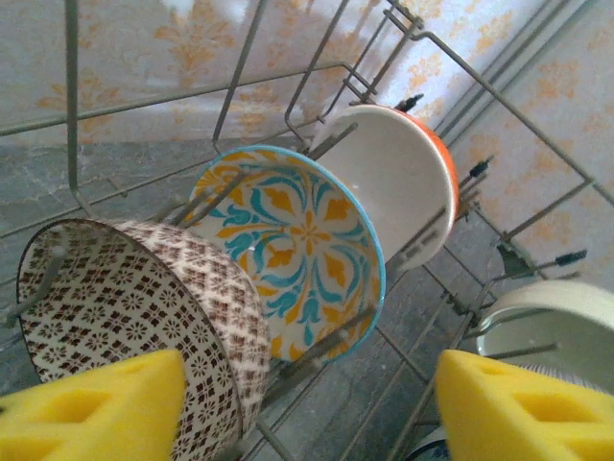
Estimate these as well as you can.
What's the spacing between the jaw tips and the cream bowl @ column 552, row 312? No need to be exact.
Around 23 centimeters, I'd say.
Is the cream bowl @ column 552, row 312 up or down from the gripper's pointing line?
It's down in the gripper's frame.
